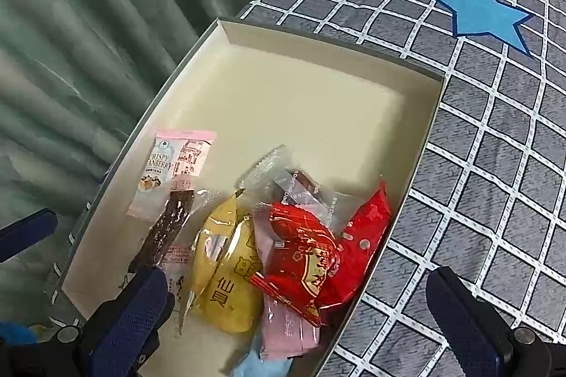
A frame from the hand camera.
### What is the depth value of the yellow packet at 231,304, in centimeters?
18.1 centimeters.

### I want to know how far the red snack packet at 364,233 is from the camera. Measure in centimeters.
17.4 centimeters.

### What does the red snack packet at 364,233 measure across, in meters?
0.021 meters.

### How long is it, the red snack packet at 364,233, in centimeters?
7.4 centimeters.

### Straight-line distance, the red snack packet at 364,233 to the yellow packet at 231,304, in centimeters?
9.2 centimeters.

